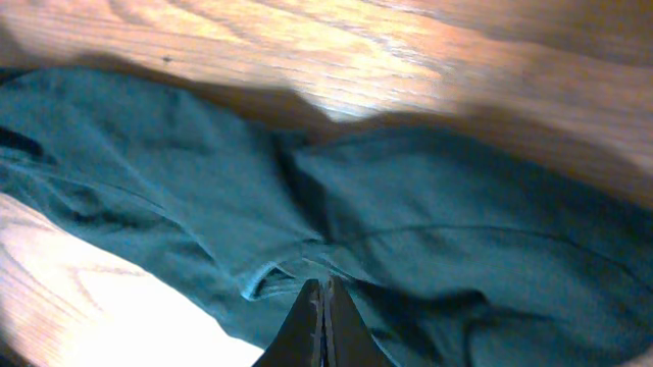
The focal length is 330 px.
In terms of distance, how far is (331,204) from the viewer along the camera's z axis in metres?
0.154

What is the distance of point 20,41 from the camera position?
0.245m

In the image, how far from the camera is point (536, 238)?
12.4 centimetres

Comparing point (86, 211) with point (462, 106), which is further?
point (86, 211)

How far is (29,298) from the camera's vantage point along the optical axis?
33.4 centimetres

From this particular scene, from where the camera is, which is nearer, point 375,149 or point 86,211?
point 375,149

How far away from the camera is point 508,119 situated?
0.148 metres

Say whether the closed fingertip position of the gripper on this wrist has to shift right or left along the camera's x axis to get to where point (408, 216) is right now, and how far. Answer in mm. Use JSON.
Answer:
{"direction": "right", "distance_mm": 37}

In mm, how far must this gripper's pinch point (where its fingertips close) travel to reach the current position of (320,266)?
58

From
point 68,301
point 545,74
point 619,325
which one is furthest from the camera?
point 68,301

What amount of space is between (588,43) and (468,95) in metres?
0.047

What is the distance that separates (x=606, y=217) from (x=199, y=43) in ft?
0.705

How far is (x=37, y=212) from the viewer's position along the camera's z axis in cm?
29.0

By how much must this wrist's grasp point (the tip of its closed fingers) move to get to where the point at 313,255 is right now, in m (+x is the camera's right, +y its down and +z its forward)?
(-0.004, -0.001, 0.055)

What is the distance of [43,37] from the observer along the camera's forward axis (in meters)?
0.236

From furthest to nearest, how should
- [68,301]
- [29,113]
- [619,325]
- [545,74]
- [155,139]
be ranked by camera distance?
[68,301]
[29,113]
[155,139]
[545,74]
[619,325]

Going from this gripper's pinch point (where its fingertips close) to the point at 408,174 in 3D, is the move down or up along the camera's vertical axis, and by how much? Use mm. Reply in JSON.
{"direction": "up", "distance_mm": 38}

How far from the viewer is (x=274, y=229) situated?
0.515 ft

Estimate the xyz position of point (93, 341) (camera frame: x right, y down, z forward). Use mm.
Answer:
(-219, 152, 312)

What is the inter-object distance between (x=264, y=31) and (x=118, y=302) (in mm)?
258

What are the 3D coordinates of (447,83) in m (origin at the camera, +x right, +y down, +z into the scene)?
(0.057, -0.046, 0.153)

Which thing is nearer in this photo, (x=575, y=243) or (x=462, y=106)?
(x=575, y=243)

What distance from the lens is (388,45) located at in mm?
158

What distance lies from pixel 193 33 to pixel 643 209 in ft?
0.765

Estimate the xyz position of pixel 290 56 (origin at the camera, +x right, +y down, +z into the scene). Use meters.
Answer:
(-0.018, -0.067, 0.176)

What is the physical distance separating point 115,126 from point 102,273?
0.499 ft

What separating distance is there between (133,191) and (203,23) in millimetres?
111
